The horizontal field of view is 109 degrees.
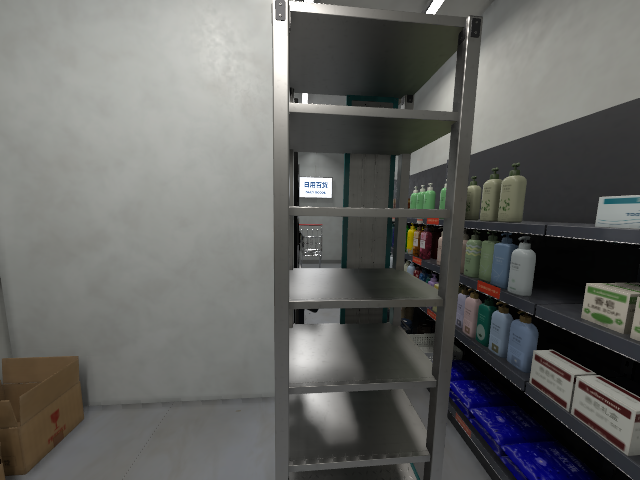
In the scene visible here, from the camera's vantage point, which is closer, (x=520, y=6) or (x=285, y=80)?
(x=285, y=80)

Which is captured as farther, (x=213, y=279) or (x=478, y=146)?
(x=478, y=146)

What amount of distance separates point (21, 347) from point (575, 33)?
329.3cm

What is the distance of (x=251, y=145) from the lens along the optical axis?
49.86 inches

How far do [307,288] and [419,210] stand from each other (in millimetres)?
411

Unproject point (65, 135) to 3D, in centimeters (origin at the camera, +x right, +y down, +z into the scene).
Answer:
(-130.7, -53.7, 118.6)

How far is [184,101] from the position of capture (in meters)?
1.213

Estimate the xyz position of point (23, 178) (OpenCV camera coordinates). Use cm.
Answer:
(-153.2, -31.8, 119.3)

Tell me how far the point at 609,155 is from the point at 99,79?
2348 mm

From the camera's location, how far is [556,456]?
2.938 ft

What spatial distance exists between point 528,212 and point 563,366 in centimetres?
85.0

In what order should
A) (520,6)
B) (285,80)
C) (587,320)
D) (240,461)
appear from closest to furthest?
(285,80)
(587,320)
(240,461)
(520,6)

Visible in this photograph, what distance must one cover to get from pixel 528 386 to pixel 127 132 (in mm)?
2102

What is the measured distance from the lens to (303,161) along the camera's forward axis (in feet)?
16.415

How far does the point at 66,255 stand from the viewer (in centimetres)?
125.4

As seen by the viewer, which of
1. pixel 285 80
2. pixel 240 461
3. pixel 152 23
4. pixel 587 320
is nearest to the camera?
pixel 285 80

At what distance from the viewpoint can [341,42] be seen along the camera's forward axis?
0.655 meters

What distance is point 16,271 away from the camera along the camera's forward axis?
1243 millimetres

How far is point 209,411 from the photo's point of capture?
1.342 m

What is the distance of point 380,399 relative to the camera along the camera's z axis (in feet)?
3.141

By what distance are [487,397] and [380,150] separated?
1341 mm

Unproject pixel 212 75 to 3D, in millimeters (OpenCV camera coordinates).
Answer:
(-563, -862, 1210)
